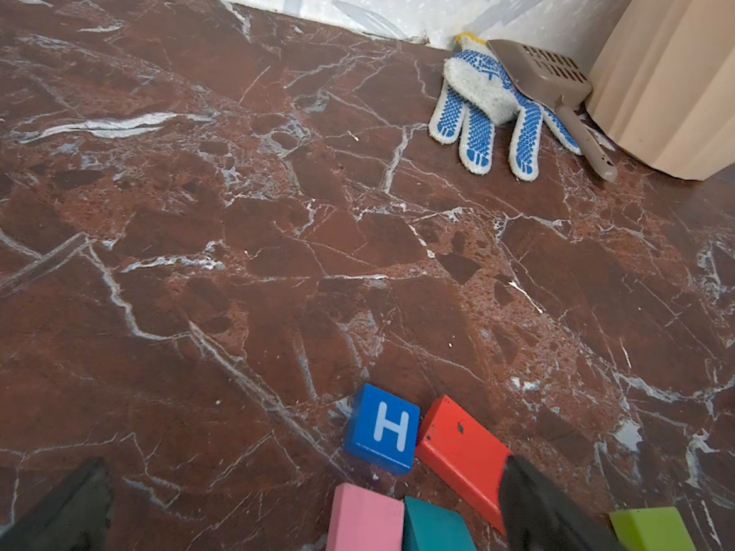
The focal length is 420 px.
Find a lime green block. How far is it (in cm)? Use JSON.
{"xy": [652, 531], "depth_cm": 20.7}
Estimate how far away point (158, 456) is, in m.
0.19
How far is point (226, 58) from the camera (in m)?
0.37
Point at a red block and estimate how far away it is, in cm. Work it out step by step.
Location: (459, 448)
Opposite edges: (451, 487), (495, 438)
Apparent size = sqrt((495 - 451)**2 + (487 - 438)**2) = 66 px
Physical size ~ 3.2 cm
Depth = focal length * physical size / apparent size = 420 * 3.2 / 66 = 20.4 cm
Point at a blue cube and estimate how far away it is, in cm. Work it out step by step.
Location: (384, 424)
Opposite edges: (351, 415), (415, 444)
Apparent size = sqrt((415 - 351)**2 + (444 - 415)**2) = 70 px
Physical size ~ 3.3 cm
Depth = focal length * physical size / apparent size = 420 * 3.3 / 70 = 19.8 cm
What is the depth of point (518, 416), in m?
0.24
